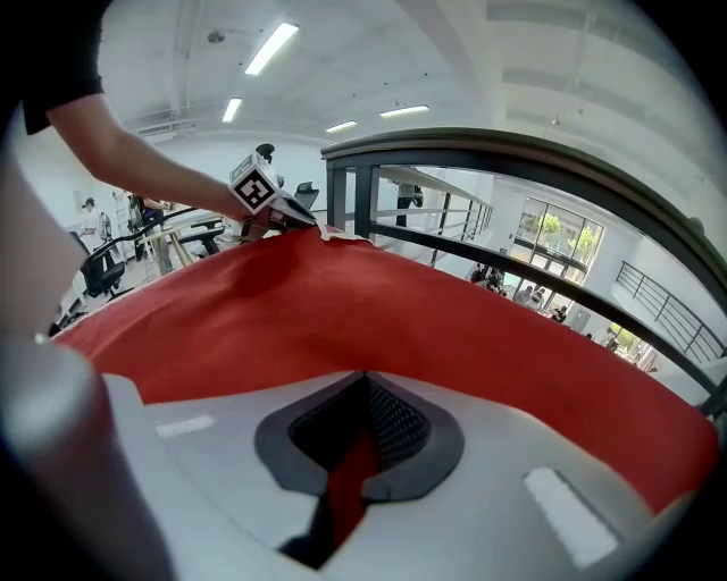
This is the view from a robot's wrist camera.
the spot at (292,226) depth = 13 in
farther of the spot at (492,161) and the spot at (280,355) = the spot at (492,161)
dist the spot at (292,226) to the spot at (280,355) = 11 in
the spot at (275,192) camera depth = 10 in
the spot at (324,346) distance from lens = 5 in
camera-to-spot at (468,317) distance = 6 in
